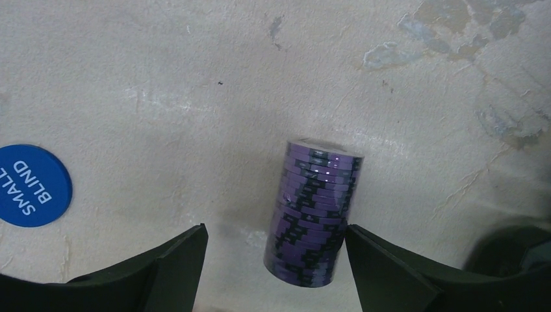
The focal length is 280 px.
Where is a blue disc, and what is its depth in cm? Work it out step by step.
Location: (35, 179)
Edges: (36, 146), (36, 226)
Size in pixels = 226 − 146 = 80 px
True size ≈ 4.8 cm
Depth = focal length × true size ÷ size in pixels = 280 × 4.8 ÷ 80 = 16.8 cm
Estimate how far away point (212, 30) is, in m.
0.152
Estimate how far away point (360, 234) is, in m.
0.120
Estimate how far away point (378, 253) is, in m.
0.098
